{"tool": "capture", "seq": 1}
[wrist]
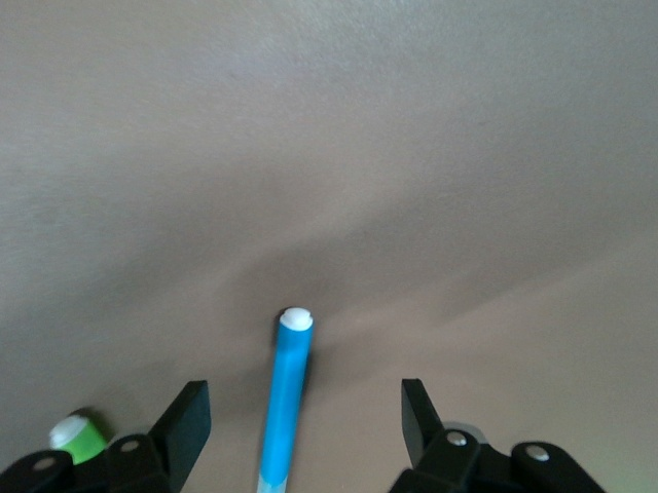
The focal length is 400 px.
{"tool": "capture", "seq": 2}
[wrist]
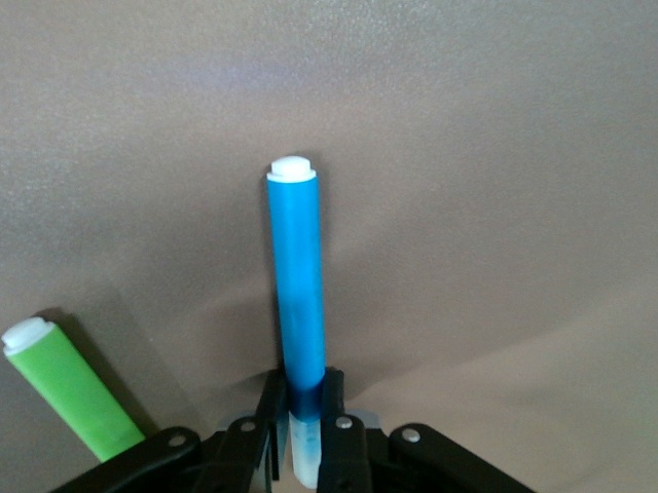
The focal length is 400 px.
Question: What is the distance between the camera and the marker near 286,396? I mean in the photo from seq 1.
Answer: about 18.6 centimeters

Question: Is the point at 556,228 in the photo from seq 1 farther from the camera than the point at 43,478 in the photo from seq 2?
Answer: yep

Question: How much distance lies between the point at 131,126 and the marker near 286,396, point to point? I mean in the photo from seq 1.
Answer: about 13.3 centimeters

